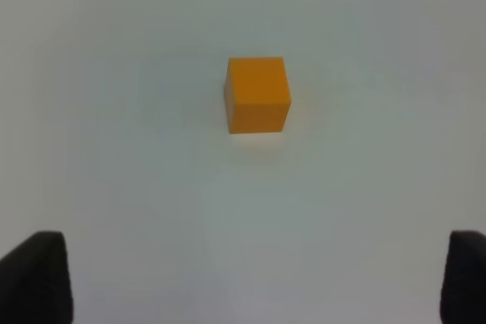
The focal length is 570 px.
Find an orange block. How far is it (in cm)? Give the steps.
Location: (256, 88)
Opposite edges: (257, 57), (257, 131)
Apparent size = 131 - 57 = 74 px
Actual size ≈ 5.1 cm
Depth = focal length * actual size / apparent size = 570 * 5.1 / 74 = 39.3 cm
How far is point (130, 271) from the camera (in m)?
0.326
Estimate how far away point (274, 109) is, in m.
0.372
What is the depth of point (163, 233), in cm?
34.2
